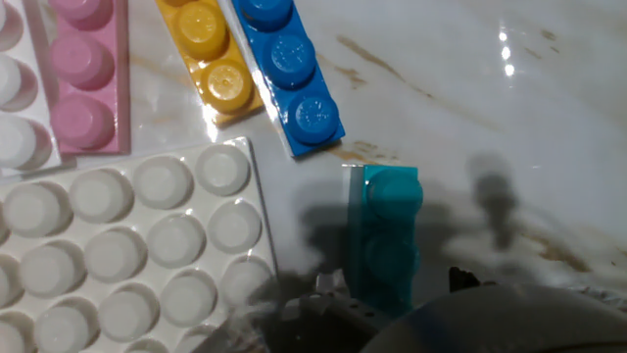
between the surface at column 544, row 218 and the surface at column 223, row 37 which is further from camera
Answer:
The surface at column 544, row 218.
So how far away from us is the surface at column 250, row 230 in this picture? Give it in inches.
Answer:
~9.3 inches.
Find the depth of the surface at column 136, row 169. Give it in inches.
Answer:
~9.4 inches.
Nearer to camera: the surface at column 111, row 251, or the surface at column 171, row 146?
Answer:
The surface at column 111, row 251.
what is distance of the surface at column 185, row 201 to the camera
Give it in inches.
Answer:
~9.5 inches.
